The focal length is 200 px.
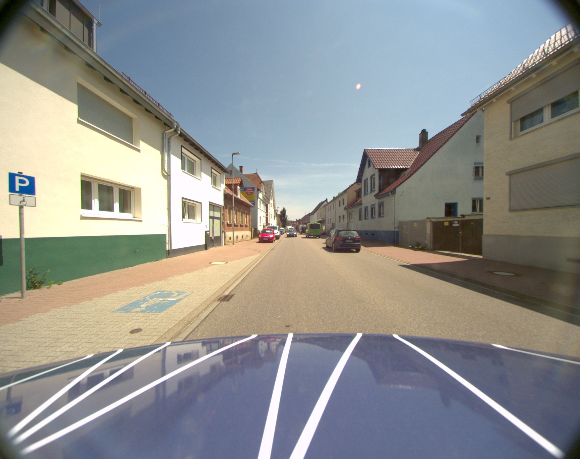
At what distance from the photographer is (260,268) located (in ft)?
28.7

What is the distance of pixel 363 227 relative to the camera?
78.5 feet

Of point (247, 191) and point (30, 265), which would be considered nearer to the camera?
point (30, 265)

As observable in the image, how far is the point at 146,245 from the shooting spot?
8362 mm

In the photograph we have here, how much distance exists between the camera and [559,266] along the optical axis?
20.6 feet

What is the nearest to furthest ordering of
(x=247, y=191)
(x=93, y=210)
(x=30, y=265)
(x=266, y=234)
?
(x=30, y=265), (x=93, y=210), (x=266, y=234), (x=247, y=191)

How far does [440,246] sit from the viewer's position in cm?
1179

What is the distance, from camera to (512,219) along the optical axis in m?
7.69

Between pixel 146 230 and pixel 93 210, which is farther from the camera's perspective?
pixel 146 230

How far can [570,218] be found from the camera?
6.06 metres

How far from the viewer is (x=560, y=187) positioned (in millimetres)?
6293

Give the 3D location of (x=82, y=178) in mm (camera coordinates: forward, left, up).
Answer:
(5964, 6127, 1548)

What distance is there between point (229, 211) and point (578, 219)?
65.0ft

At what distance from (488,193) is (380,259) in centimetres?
526

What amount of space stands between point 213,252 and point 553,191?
1549cm

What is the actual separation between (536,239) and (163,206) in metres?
14.5

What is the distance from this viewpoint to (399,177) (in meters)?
18.9

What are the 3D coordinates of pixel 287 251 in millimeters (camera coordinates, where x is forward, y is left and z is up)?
(15161, 285, -1428)

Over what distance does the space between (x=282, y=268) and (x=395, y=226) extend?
11.8 metres

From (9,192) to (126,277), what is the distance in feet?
11.4

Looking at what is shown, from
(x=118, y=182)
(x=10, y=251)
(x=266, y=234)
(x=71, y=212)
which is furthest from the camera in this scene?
(x=266, y=234)

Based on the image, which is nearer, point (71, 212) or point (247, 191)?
point (71, 212)

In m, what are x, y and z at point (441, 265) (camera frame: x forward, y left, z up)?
(8.59, -6.35, -1.43)
